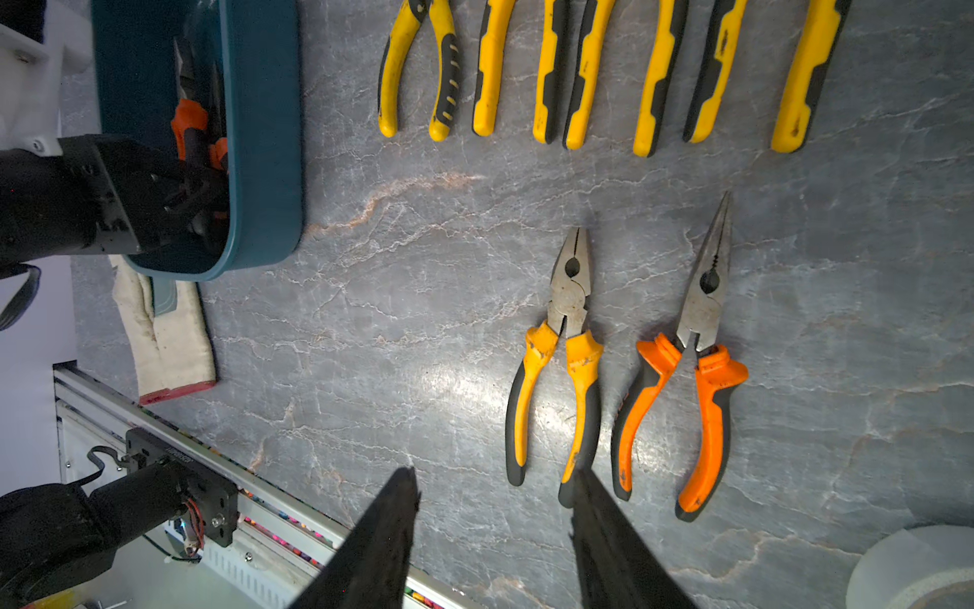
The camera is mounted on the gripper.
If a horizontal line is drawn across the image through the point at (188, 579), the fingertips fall above it.
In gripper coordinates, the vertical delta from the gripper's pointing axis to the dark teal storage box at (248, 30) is 5.3 in up.
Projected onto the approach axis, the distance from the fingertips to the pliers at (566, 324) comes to 4.5 in.
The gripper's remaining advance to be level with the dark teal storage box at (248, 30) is 8.6 in.
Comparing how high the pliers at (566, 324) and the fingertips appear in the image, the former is higher.
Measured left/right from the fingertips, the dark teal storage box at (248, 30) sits 6.5 in to the left.
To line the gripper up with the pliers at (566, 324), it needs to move 1.8 in to the right.
